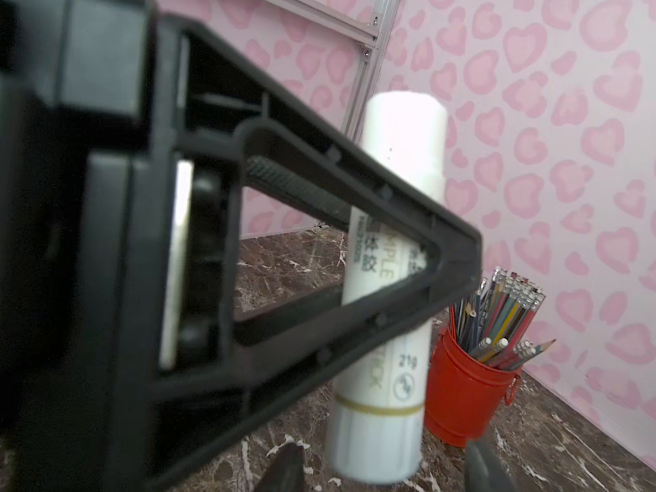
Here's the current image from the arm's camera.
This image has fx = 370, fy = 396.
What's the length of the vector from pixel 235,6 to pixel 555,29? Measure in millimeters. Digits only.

510

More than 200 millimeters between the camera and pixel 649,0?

Yes

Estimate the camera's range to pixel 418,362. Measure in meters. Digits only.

0.093

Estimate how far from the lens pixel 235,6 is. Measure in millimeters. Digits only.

587

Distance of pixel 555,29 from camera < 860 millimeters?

Yes

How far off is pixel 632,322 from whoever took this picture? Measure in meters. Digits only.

0.502

